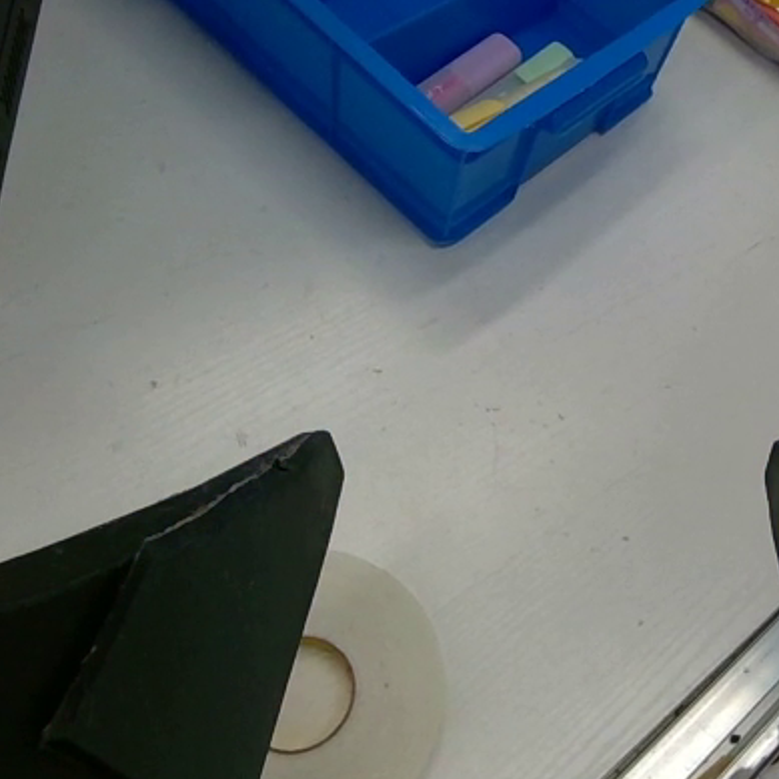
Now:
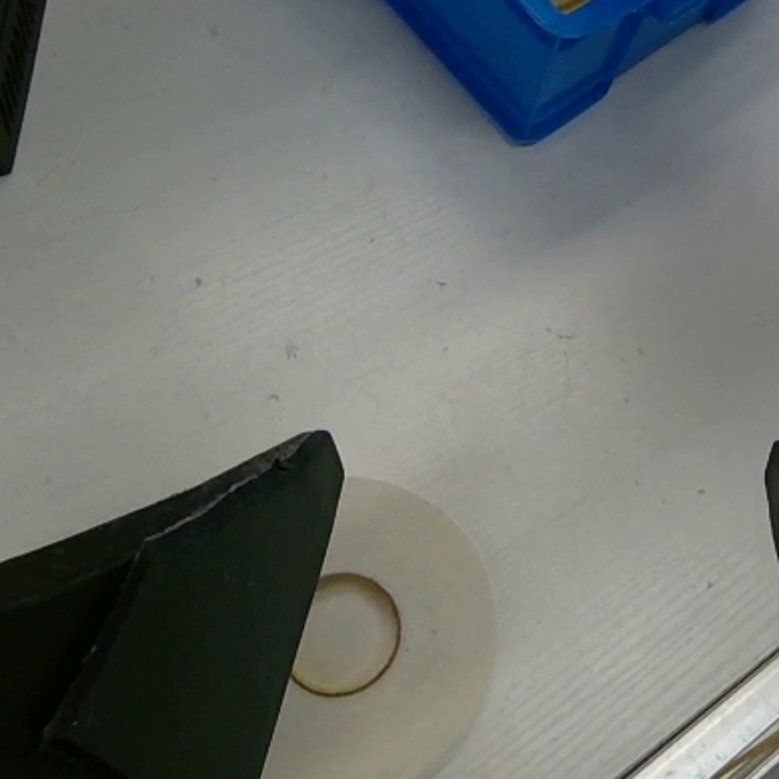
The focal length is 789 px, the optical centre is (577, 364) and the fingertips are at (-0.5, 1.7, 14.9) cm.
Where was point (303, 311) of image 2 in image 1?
[251, 403]
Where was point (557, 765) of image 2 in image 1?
out of view
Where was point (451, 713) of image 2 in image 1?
[407, 761]
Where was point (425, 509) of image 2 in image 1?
[373, 572]
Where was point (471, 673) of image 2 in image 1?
[424, 721]
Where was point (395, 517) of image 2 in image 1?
[346, 582]
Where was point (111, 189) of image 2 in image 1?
[71, 307]
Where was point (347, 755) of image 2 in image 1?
out of view
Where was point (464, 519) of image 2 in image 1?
[410, 580]
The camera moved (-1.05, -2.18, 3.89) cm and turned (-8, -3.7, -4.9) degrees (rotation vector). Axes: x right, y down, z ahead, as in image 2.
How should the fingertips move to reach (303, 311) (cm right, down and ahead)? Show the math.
In image 1: (251, 403)
Lens distortion: small
Corrected for the turn = (251, 403) rotated by (8, 3.7, 4.9) degrees = (310, 268)
Parallax in y = 268 - 311 = -43 px
Pixels from centre = 268 - 364 = -96 px
Depth = (focal length × move down - pixels from centre × move ahead) / parallax = (789 × (-2.18) - (-96) × 3.89) / (-43) = (-1720.02 - (-373.44)) / (-43) = -1346.58 / (-43) = 31.3 cm
Right of the camera = (x - centre x) × depth / focal length = (303 - 577) × 31.3 / 789 = -10.9 cm
Down from the camera = (y - centre y) × depth / focal length = (311 - 364) × 31.3 / 789 = -2.1 cm
From the fingertips = (right, down, depth) - fingertips = (-10.9, -2.1, 31.3) - (-0.5, 1.7, 14.9) = (-10.4, -3.8, 16.4) cm
If I closed now, would that point be between the fingertips? no
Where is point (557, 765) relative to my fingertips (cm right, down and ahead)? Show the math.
In image 1: out of view, so can't triangulate
Depth ≈ 28.7 cm
Right of the camera = (x - centre x) × depth / focal length = (557 - 577) × 28.7 / 789 = -0.7 cm
Down from the camera = (y - centre y) × depth / focal length = (765 - 364) × 28.7 / 789 = 14.6 cm
From the fingertips = (right, down, depth) - fingertips = (-0.7, 14.6, 28.7) - (-0.5, 1.7, 14.9) = (-0.2, 12.9, 13.8) cm
If I closed now, would that point be between the fingertips? no
